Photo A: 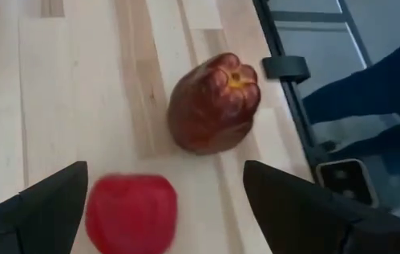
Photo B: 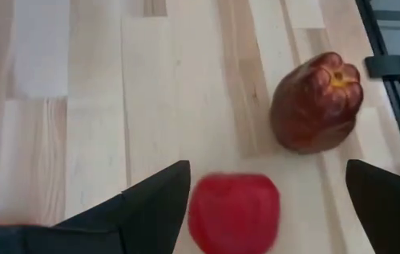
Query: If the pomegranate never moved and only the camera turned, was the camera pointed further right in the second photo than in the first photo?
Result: no
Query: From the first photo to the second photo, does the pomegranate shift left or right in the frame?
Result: right
